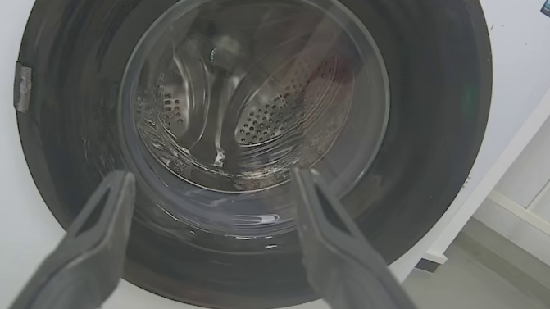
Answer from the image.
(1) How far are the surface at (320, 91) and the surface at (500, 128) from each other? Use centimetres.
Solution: About 21.7 cm, straight-line.
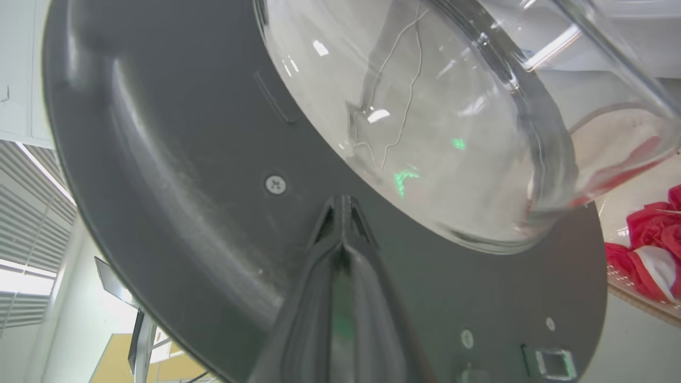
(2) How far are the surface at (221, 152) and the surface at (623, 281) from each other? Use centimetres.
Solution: About 51.5 cm, straight-line.
